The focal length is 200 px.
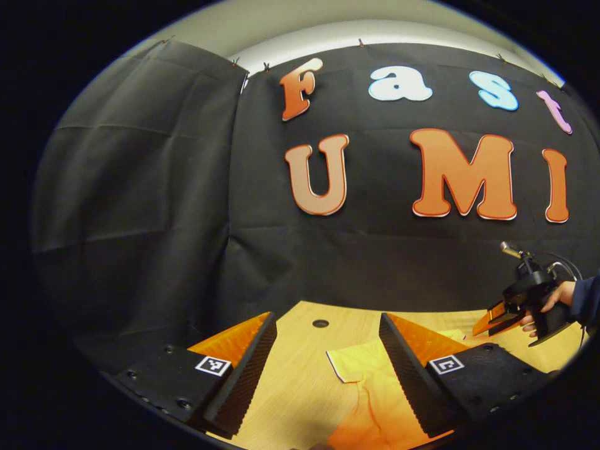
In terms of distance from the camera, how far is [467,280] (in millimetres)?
498

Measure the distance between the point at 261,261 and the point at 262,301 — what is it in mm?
227

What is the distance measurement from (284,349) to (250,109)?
119.2 centimetres

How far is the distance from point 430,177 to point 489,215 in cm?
25.7

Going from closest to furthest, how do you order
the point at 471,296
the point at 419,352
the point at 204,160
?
the point at 419,352
the point at 471,296
the point at 204,160

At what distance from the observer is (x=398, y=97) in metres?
0.544

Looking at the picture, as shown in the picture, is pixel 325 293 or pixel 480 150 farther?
pixel 325 293

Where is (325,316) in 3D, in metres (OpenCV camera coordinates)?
(0.084, 0.381, 0.659)

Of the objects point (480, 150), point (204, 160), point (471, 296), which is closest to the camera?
point (480, 150)

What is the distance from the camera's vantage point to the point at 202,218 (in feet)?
2.592

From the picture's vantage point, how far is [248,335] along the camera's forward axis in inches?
4.37

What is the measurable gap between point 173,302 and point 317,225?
2.261 ft

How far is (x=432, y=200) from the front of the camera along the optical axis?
21.05 inches

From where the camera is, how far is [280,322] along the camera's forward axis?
24.69 inches

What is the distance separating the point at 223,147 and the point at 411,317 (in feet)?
3.834

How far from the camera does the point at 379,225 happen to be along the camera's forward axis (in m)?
0.644

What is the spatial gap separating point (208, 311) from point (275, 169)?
2.553 feet

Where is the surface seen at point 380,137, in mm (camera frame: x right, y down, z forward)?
(275, -354, 604)

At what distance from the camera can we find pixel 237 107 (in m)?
0.932

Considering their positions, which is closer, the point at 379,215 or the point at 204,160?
the point at 379,215

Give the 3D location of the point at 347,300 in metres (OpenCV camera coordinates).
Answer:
(0.184, 0.350, 0.739)

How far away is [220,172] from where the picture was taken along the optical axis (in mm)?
876

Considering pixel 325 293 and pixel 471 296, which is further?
pixel 325 293
